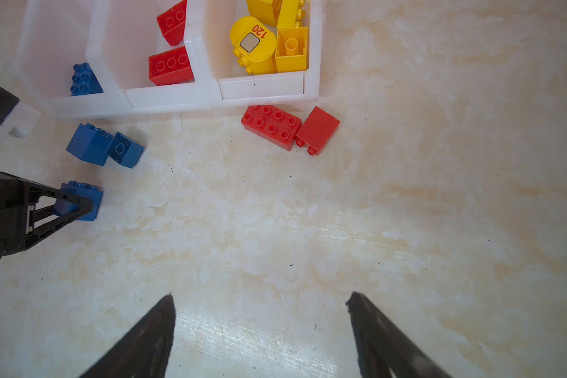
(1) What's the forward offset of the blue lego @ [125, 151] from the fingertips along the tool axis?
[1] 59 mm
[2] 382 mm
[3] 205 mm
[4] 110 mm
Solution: 3
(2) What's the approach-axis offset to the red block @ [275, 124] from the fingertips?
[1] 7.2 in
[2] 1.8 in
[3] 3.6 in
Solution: 1
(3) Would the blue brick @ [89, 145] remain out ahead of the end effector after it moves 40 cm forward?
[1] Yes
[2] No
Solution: 2
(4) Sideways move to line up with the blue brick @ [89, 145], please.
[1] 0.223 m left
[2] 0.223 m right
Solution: 1
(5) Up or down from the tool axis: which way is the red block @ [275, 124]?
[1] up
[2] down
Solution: 1
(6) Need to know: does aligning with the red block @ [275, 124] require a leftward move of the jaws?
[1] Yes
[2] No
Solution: 2
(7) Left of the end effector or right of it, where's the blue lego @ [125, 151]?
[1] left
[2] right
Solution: 1
